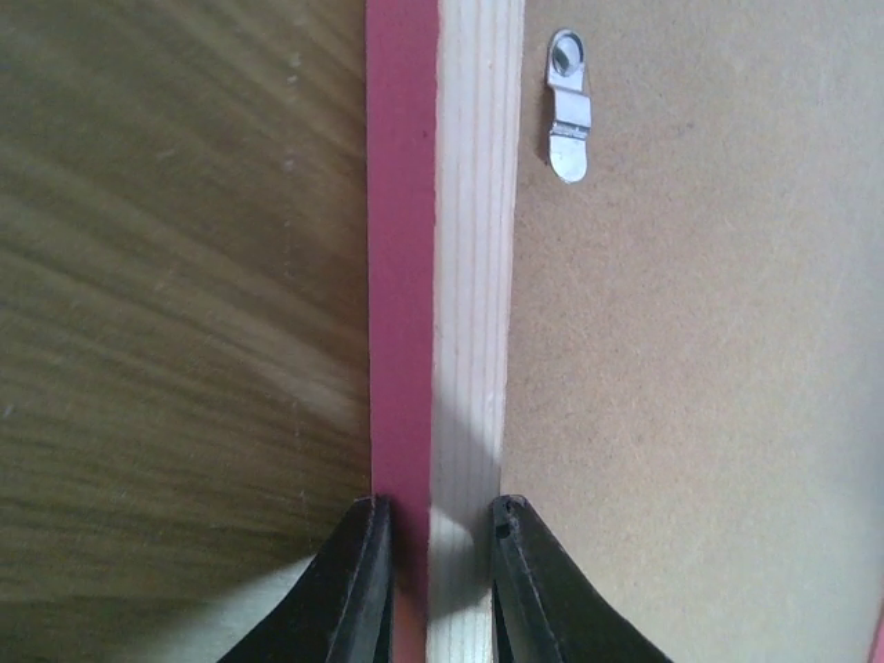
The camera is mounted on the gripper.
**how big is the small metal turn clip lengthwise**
2.8 cm.

